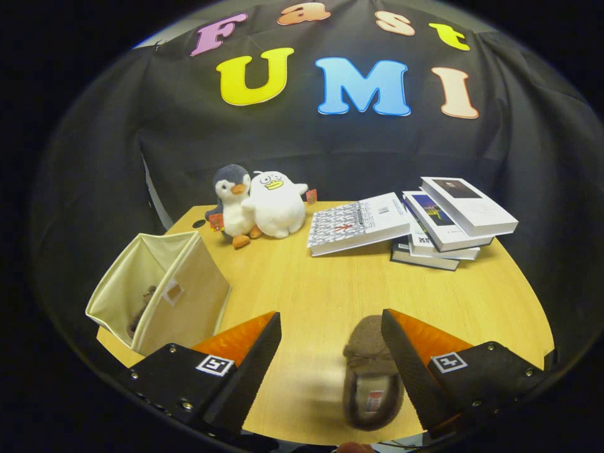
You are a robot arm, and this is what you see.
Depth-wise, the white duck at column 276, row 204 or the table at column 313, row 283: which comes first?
table
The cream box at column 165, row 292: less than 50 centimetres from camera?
Yes.
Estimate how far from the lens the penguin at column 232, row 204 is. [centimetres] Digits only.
52.7
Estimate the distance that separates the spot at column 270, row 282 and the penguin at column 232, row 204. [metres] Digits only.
0.253
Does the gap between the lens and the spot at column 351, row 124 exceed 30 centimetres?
Yes.
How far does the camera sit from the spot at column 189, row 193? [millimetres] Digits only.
913
